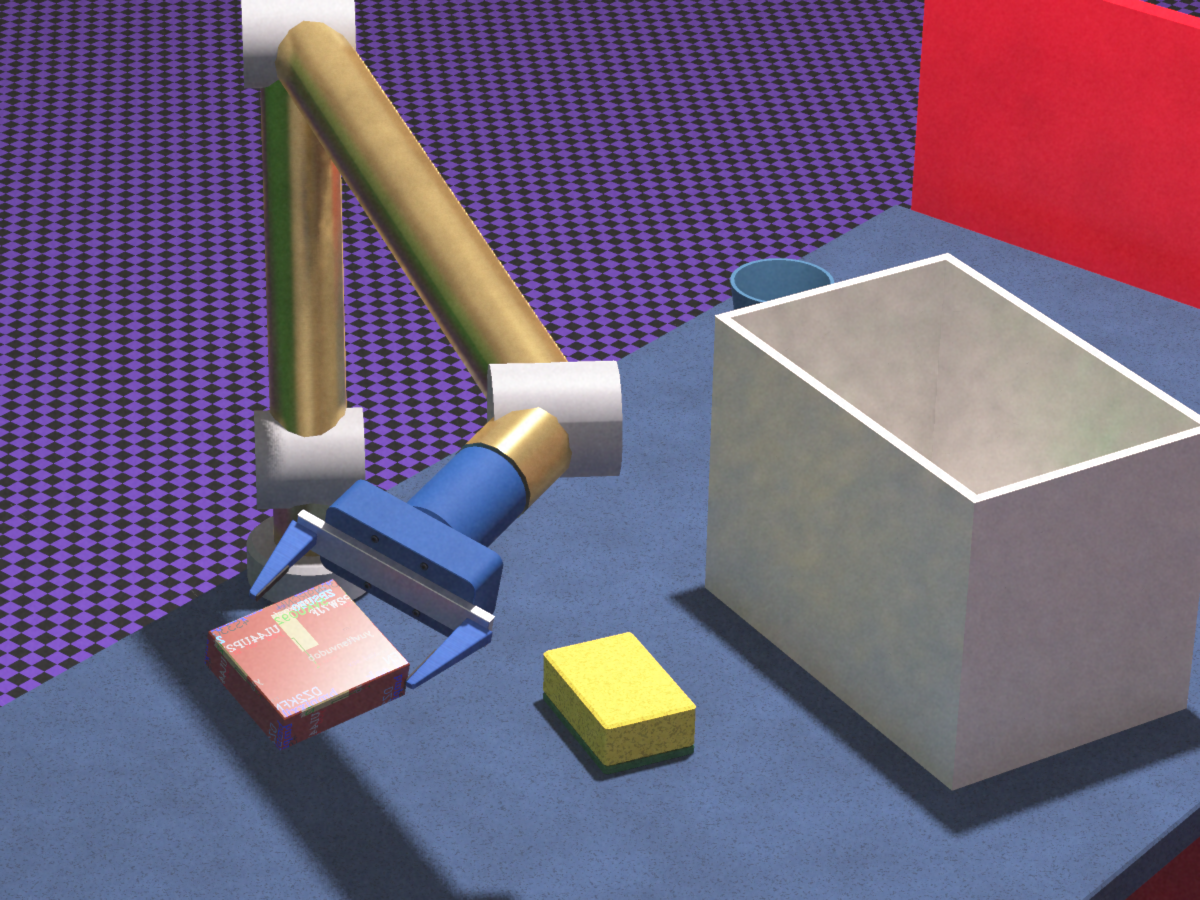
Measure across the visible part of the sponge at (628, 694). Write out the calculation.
True size ≈ 7.6 cm
Opposite edges: (575, 738), (661, 668)
Size in the image = √((661 - 575)² + (738 - 668)²) = 111 px
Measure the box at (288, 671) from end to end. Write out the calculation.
True size ≈ 8.9 cm
Opposite edges: (233, 696), (378, 631)
Size in the image = √((378 - 233)² + (696 - 631)²) = 159 px
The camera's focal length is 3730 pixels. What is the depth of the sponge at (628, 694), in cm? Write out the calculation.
Distance = focal length × true size / size in the image = 3730 × 7.6 / 111 = 255.4 cm
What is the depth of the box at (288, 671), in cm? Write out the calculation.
Distance = focal length × true size / size in the image = 3730 × 8.9 / 159 = 208.8 cm
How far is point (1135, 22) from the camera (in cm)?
308.4
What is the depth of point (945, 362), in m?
2.703
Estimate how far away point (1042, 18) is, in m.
3.142
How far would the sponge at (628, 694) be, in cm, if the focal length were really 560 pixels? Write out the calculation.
Distance = focal length × true size / size in the image = 560 × 7.6 / 111 = 38.3 cm
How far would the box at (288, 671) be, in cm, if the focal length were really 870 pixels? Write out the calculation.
Distance = focal length × true size / size in the image = 870 × 8.9 / 159 = 48.7 cm
